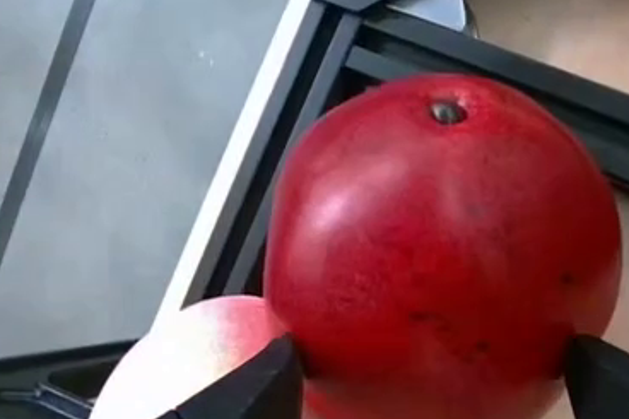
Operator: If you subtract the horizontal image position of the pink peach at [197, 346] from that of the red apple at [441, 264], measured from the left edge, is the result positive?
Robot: yes
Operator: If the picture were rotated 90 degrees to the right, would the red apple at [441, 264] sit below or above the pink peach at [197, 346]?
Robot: below
